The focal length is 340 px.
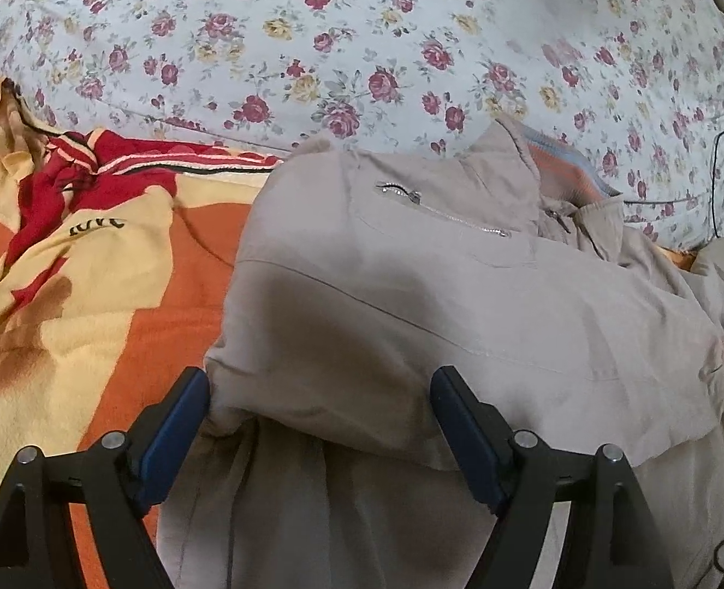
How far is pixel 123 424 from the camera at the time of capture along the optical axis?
11.5cm

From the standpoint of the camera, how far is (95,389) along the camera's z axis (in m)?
0.120

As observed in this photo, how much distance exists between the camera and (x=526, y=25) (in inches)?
9.13

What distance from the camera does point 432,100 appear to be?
252mm

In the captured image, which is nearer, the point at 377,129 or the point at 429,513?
the point at 429,513

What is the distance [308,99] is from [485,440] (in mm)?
273

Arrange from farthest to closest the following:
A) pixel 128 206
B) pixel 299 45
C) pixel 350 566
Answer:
pixel 299 45 > pixel 128 206 > pixel 350 566

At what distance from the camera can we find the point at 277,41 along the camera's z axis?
22.3 centimetres

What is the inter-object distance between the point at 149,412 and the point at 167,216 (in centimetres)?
15.9

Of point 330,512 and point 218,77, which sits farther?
point 218,77

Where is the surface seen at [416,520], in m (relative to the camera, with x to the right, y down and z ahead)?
(0.022, 0.082, 0.102)

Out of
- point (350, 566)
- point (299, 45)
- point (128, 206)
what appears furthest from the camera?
point (299, 45)

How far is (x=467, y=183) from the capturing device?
0.248 m

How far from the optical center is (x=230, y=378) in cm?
11.5

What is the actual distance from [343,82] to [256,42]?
0.087 m

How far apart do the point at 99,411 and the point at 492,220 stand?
27.4 centimetres

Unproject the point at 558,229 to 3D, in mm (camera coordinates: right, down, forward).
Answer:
(178, -55, 262)

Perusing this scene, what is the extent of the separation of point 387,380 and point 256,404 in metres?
0.049

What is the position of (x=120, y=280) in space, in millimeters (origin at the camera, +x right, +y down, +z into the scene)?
(-137, -7, 157)

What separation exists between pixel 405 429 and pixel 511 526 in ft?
0.199

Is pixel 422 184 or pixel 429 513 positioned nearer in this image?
pixel 429 513

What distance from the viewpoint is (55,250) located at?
6.45 inches

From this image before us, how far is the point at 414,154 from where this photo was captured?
275mm
